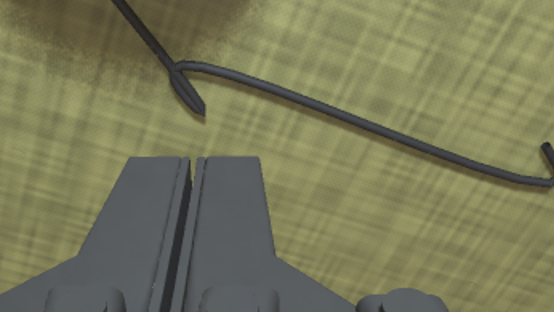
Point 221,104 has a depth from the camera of 27.5 cm.
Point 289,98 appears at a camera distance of 27.0 cm.
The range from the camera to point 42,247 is 31.1 cm.
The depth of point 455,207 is 30.8 cm.
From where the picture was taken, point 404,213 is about 30.9 cm away.
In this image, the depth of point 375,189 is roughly 30.1 cm.
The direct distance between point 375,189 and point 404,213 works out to 2.0 cm.
